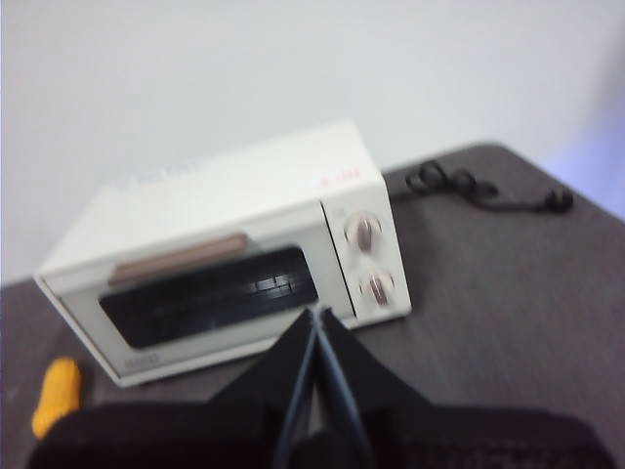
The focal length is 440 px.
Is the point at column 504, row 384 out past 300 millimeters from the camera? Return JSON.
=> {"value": true}
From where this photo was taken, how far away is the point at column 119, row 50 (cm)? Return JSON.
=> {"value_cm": 72.9}
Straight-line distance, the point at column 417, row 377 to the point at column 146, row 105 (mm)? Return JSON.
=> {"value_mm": 638}
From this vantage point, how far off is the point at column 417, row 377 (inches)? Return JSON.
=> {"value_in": 18.5}
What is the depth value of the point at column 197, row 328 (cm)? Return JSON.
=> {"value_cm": 50.3}
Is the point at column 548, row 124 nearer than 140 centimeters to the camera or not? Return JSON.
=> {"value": true}
